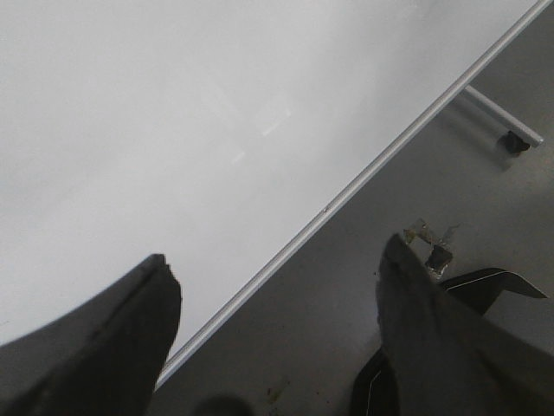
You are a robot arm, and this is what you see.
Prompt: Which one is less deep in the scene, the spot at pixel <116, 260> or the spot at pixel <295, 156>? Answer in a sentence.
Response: The spot at pixel <116, 260> and the spot at pixel <295, 156> differ in depth, and the closer of them is the spot at pixel <116, 260>.

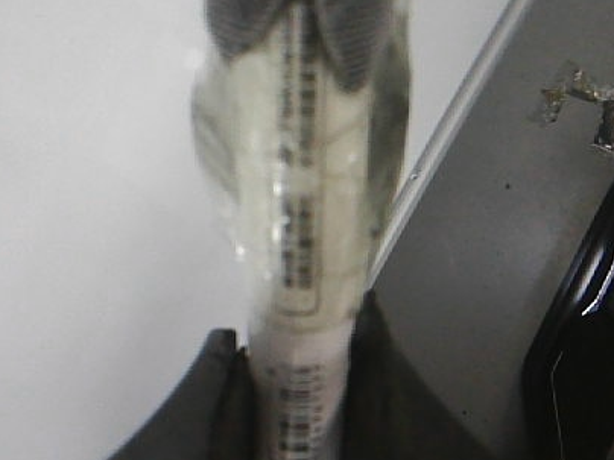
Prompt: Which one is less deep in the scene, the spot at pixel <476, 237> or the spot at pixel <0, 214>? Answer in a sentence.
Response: The spot at pixel <476, 237> and the spot at pixel <0, 214> differ in depth, and the closer of them is the spot at pixel <0, 214>.

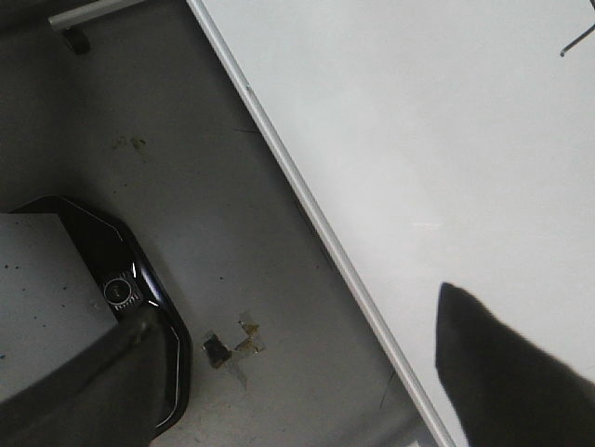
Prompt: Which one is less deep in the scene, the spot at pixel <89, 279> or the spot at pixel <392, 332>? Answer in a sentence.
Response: The spot at pixel <89, 279> and the spot at pixel <392, 332> differ in depth, and the closer of them is the spot at pixel <392, 332>.

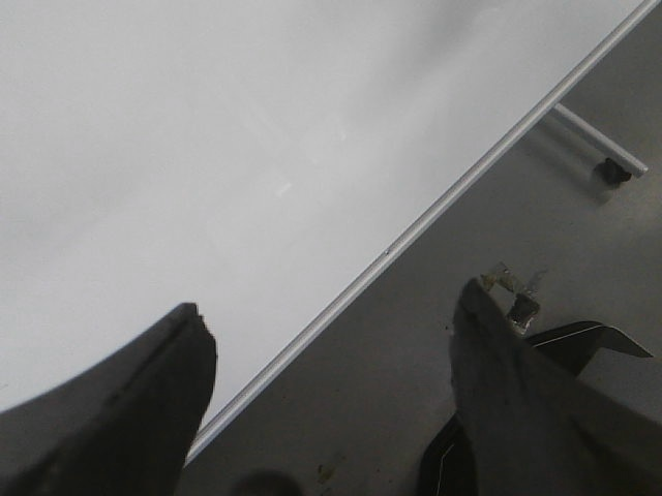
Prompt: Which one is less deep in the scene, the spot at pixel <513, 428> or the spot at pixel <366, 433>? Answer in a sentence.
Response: The spot at pixel <513, 428> and the spot at pixel <366, 433> differ in depth, and the closer of them is the spot at pixel <513, 428>.

